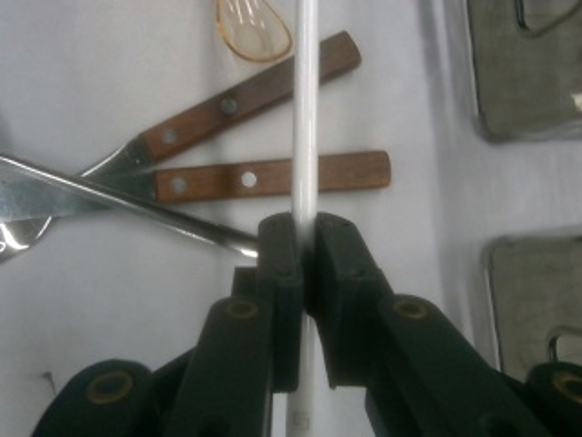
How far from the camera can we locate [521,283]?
170 millimetres

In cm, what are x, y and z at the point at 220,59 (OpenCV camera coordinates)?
(-3.0, -6.8, 16.7)

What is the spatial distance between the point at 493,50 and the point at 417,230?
8.5cm

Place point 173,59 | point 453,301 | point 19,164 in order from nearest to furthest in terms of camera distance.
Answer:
point 19,164 < point 173,59 < point 453,301

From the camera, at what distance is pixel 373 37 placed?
0.18m

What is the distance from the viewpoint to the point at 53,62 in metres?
0.15

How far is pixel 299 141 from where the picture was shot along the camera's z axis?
0.09 meters

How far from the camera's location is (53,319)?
0.15 m

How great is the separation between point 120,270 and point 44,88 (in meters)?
0.08

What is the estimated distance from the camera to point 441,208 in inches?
7.34

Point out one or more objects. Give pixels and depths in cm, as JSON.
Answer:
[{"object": "thin white stick", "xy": [306, 110], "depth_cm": 8.7}]

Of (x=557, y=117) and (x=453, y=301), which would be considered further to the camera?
(x=453, y=301)

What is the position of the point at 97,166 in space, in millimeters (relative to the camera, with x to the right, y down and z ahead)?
(-76, -20, 150)

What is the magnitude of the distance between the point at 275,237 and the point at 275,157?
0.09 metres

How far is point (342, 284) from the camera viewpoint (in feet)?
0.23

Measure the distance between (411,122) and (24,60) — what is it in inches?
6.53

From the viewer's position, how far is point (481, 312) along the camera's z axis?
18.9 cm

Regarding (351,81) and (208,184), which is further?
(351,81)
